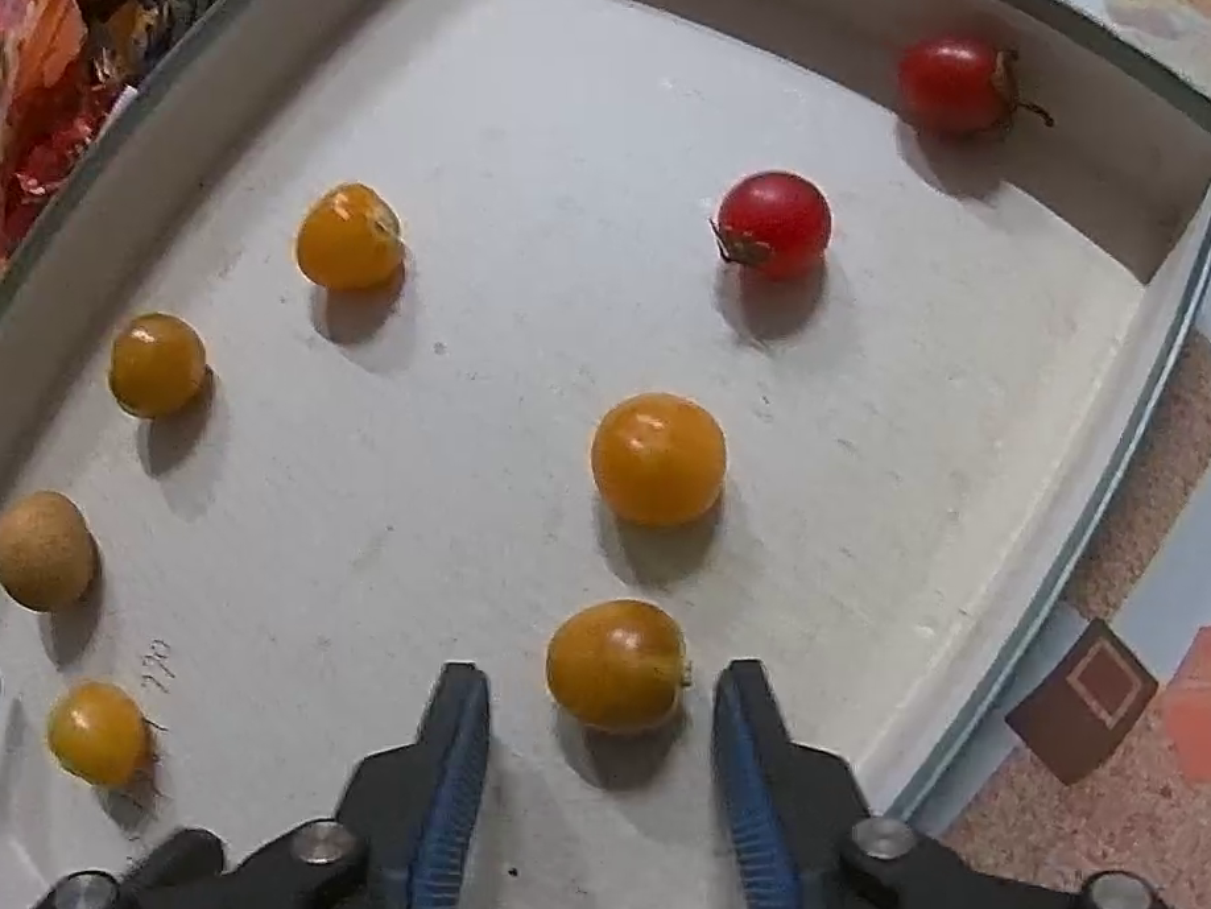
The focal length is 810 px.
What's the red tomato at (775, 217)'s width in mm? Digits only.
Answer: 20
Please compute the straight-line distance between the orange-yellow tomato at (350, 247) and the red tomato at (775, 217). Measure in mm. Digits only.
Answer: 81
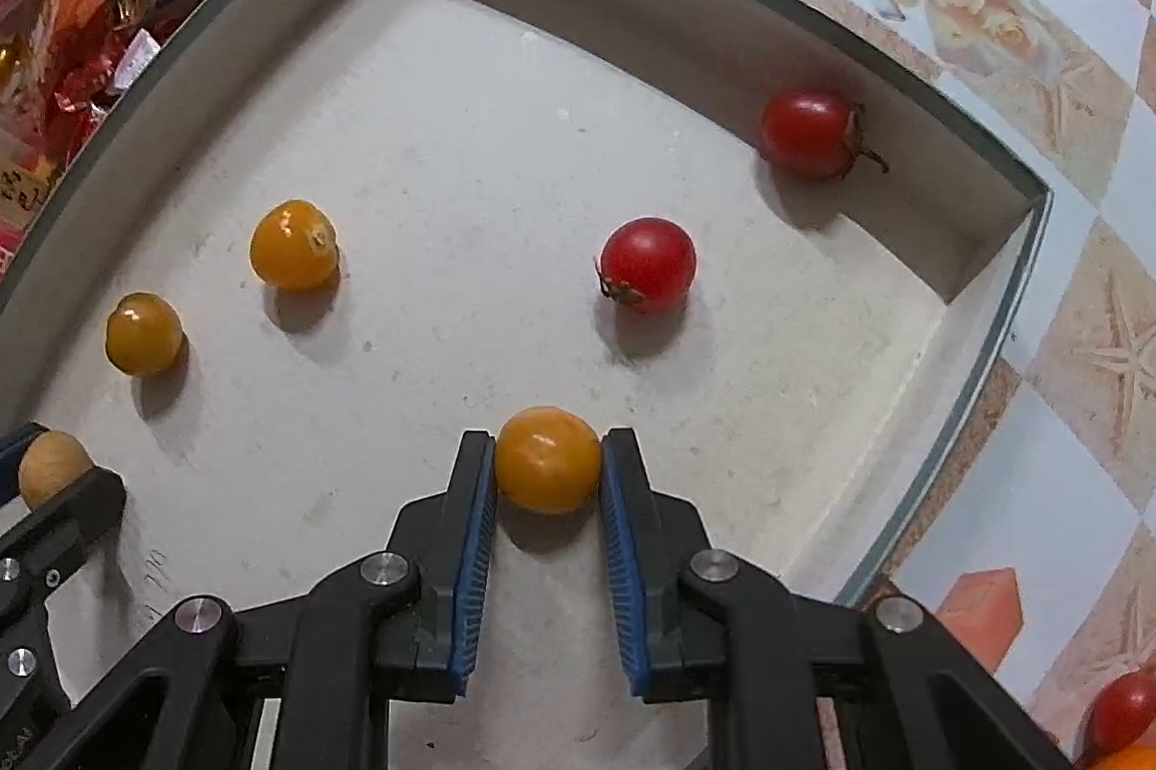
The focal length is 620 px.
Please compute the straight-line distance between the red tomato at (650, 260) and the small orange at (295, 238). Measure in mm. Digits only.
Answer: 80
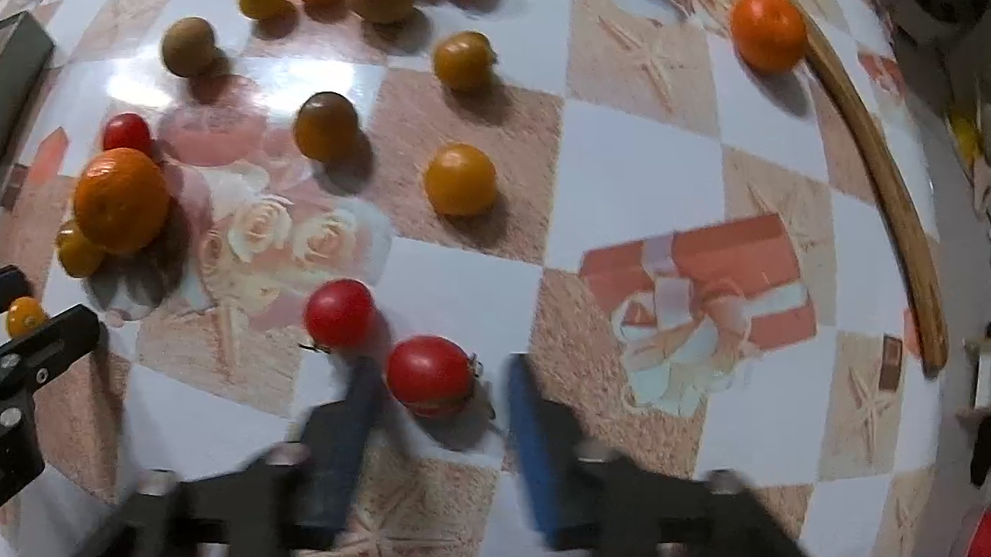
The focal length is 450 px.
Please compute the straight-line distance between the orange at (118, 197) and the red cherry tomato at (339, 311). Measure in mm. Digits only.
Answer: 81
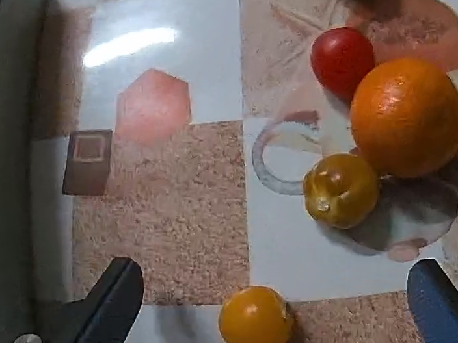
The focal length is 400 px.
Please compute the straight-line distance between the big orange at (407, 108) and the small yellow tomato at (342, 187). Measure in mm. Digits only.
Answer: 30
